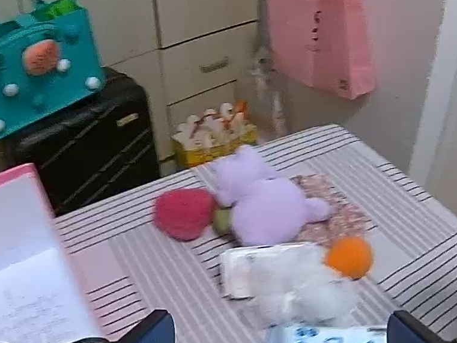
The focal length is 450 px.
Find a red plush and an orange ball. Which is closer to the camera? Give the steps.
Red plush: at (181, 215), depth ≈ 43.9 cm
Orange ball: at (349, 258), depth ≈ 39.8 cm
Depths: 39.8 < 43.9
Closer to the camera: orange ball
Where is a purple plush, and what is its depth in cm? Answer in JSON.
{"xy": [259, 206], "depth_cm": 41.3}
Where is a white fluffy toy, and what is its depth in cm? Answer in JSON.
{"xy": [307, 291], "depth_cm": 34.9}
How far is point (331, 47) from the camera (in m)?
1.01
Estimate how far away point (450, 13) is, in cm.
80.5
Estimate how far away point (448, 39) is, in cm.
85.2
